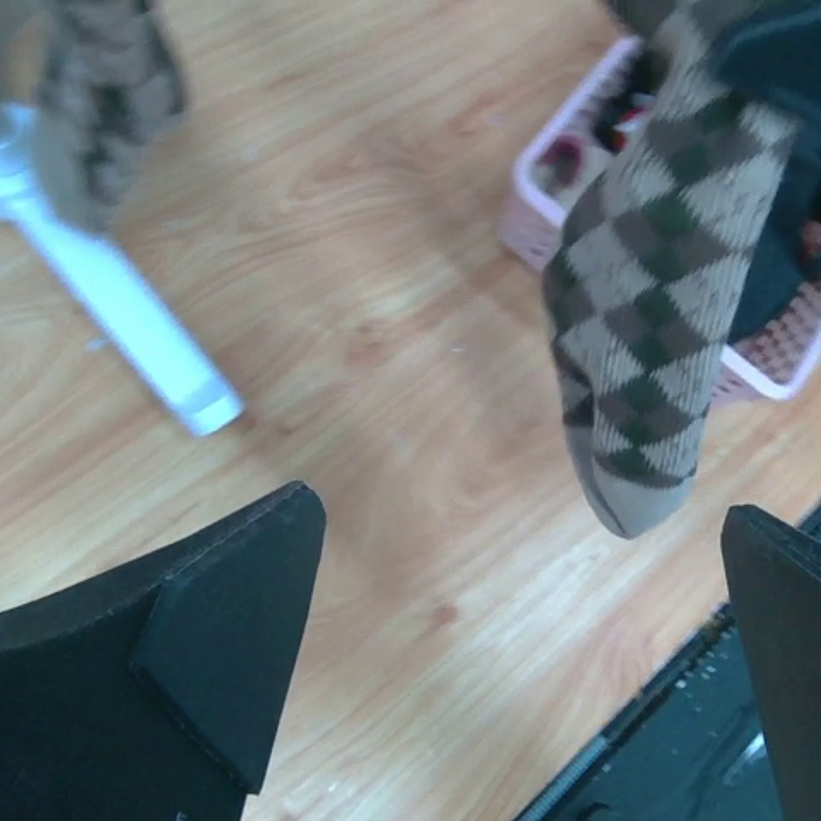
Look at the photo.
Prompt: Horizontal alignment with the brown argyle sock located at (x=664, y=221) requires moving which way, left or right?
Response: right

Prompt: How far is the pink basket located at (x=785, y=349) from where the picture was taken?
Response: approximately 47.2 cm

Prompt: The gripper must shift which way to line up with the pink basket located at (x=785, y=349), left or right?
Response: right

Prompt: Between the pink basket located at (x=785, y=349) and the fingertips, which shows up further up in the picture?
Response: the pink basket located at (x=785, y=349)

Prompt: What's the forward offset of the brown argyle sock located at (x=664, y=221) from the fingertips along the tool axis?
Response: approximately 8.1 cm

